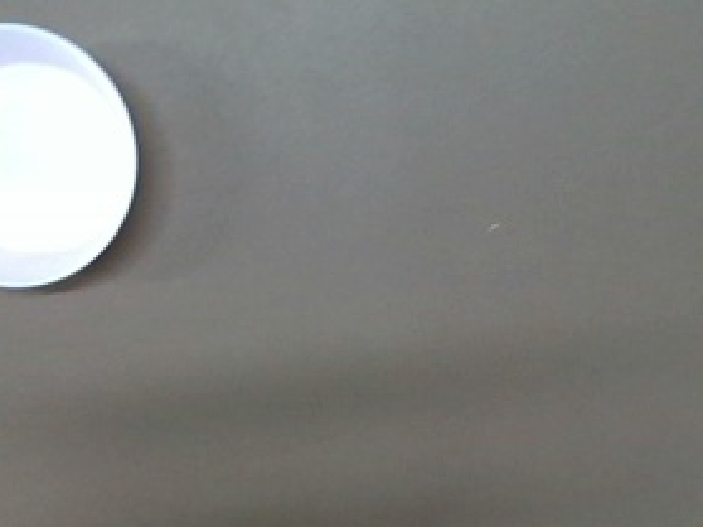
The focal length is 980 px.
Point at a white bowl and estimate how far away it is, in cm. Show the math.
Position in the image: (11, 142)
Edges: (10, 23), (10, 286)
Span in the image = 286 − 23 = 263 px
Physical span ≈ 12.3 cm
Depth = focal length × physical span / span in the image = 980 × 12.3 / 263 = 45.8 cm
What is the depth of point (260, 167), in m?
0.489
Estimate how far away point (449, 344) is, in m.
0.506
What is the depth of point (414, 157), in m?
0.483
